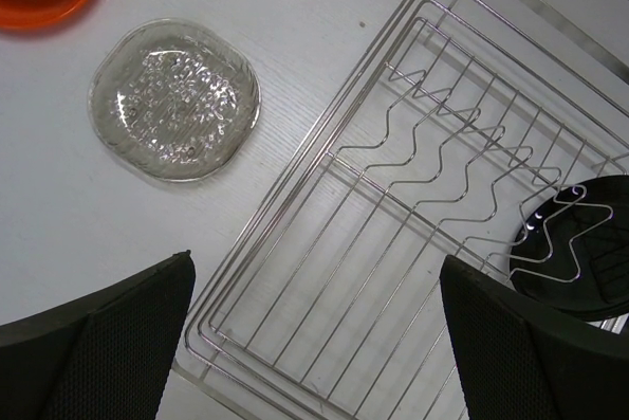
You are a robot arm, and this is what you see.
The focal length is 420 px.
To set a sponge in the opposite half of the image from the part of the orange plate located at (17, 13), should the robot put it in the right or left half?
right
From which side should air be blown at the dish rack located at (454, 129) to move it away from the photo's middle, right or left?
left
